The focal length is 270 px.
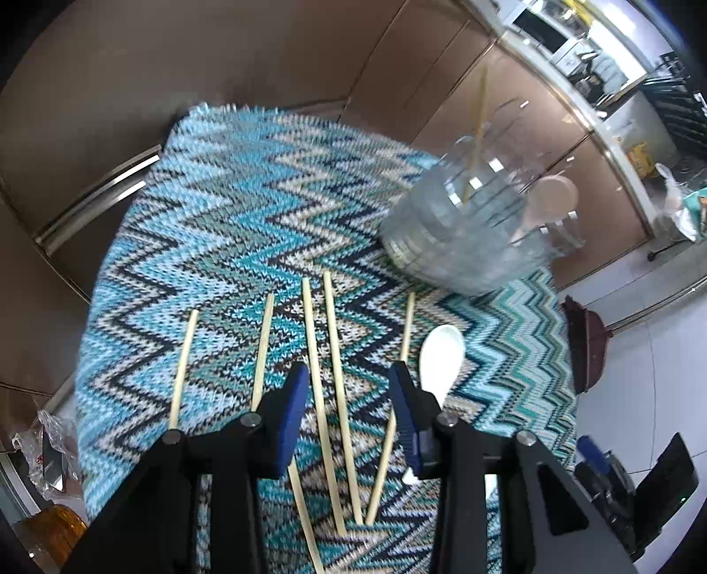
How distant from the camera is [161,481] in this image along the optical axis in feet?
0.149

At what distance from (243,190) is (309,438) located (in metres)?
0.203

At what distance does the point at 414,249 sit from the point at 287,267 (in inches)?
4.01

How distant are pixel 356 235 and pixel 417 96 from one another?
0.683 m

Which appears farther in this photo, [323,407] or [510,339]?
[510,339]

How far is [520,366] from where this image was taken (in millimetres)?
264

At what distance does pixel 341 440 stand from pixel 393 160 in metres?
0.306

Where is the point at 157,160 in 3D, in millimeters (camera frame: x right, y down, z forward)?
(-186, -132, 188)

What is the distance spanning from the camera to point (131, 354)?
13.1cm

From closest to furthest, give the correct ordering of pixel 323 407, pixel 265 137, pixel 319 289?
pixel 323 407
pixel 319 289
pixel 265 137

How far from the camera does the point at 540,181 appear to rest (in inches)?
6.46

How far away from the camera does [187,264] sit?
169 millimetres

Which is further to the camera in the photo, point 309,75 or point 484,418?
point 309,75

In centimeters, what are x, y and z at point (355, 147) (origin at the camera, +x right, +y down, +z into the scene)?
(0.6, -17.8, 28.5)

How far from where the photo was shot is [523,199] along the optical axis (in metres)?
0.157

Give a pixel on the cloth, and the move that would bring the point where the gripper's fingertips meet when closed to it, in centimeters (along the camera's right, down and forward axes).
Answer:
[230,221], offset (-9.5, -9.5, 6.5)

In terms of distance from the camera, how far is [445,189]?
168mm

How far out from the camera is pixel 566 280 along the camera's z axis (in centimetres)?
88.0
